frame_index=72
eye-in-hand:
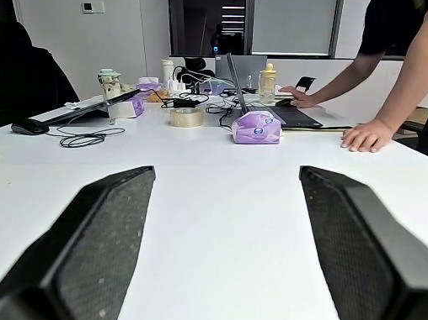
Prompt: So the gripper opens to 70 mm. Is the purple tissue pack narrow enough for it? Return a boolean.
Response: False

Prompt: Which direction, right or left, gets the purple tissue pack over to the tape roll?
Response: Left

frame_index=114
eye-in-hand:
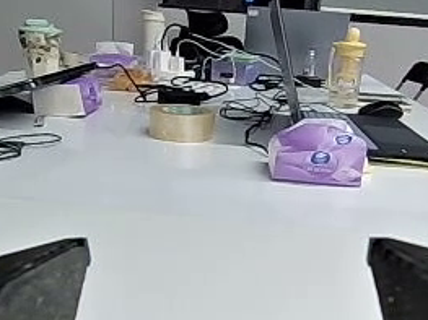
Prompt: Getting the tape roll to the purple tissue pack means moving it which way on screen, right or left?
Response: Right

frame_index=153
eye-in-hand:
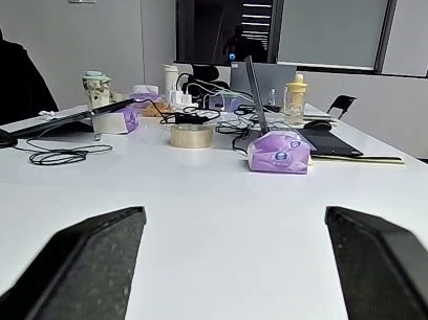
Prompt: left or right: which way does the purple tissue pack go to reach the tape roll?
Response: Left

